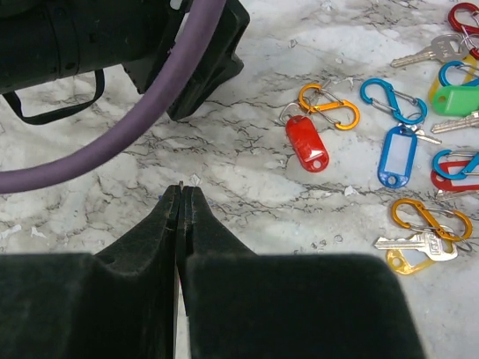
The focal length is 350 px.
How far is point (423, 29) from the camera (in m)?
0.28
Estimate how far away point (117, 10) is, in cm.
18.8
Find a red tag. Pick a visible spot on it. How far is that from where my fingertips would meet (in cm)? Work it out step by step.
Where the fingertips would meet: pixel (182, 192), depth: about 14.9 cm
Red tag: pixel (305, 141), depth: about 27.7 cm
Forward = object depth - fingertip depth = 27.7 - 14.9 = 12.8 cm
Right of the fingertips: about 9.3 cm
Down from the fingertips: about -2.5 cm
Straight-line distance = sqrt(forward^2 + right^2 + down^2) = sqrt(12.8^2 + 9.3^2 + (-2.5)^2) = 16.0 cm
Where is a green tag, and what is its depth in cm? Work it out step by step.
Pixel: (453, 99)
Edges: (455, 85), (455, 115)
Span in the image = 115 - 85 = 30 px
Actual span: about 2.2 cm
Depth = focal length * actual span / span in the image = 350 * 2.2 / 30 = 25.7 cm
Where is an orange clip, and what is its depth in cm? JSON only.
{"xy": [424, 211], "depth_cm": 24.7}
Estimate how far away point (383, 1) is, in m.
0.29
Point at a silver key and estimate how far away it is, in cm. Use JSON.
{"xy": [440, 50], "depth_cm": 26.9}
